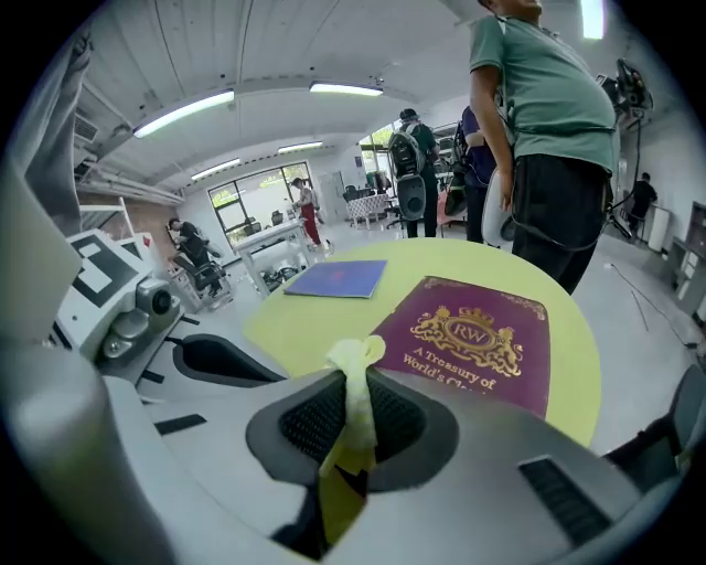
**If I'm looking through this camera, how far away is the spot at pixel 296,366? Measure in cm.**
19.4 centimeters

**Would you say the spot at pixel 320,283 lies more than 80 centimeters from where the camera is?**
No

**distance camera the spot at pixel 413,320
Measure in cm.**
16.4 centimeters

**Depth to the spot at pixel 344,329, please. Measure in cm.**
23.6 centimeters

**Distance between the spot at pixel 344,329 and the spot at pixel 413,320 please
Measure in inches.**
4.2 inches

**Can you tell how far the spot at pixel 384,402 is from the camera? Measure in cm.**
7.8 centimeters

